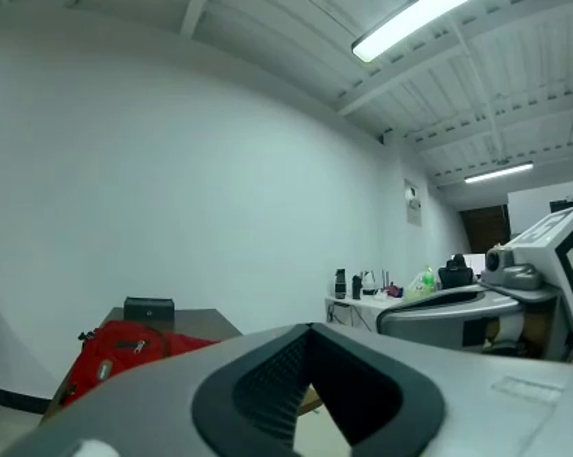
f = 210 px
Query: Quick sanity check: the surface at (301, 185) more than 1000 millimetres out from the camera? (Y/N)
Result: Y
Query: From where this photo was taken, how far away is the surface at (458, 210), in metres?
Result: 4.371
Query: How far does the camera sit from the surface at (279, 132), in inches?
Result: 63.8
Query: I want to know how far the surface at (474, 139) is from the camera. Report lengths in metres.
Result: 2.328
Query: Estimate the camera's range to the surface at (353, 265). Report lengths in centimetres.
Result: 197.6
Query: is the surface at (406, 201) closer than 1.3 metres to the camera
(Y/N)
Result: N
